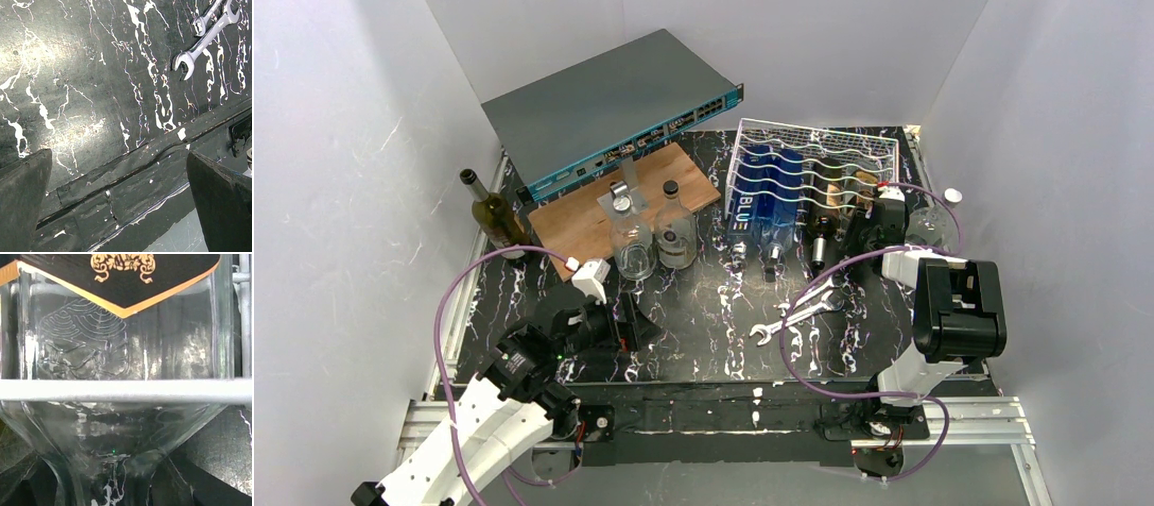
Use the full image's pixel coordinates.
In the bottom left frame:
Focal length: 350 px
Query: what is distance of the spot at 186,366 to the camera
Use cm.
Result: Approx. 8cm
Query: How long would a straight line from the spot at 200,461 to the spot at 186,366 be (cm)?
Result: Approx. 9cm
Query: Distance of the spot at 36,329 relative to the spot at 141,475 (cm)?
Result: Approx. 5cm
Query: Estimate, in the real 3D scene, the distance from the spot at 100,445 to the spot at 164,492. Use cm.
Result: Approx. 3cm
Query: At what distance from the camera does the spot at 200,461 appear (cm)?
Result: Approx. 16cm
